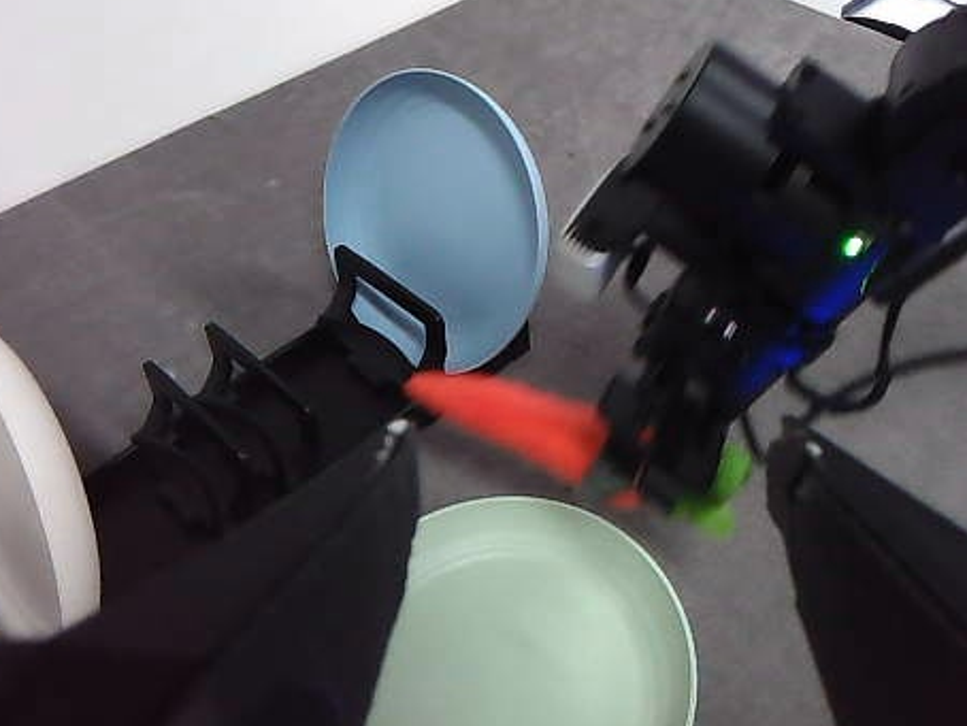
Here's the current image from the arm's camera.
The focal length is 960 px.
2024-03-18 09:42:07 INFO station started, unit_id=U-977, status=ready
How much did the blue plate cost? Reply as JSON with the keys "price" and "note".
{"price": null, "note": "The photo can't show what the blue plate cost."}
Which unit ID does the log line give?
U-977
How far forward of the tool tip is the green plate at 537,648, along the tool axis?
Around 30 cm to go.
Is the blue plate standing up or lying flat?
Standing up in the rack
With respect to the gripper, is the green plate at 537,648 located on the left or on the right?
left
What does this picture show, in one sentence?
A black robotic arm holds a toy-like orange-red carrot with a green top near a black dish rack and several pastel plates on a grey surface.
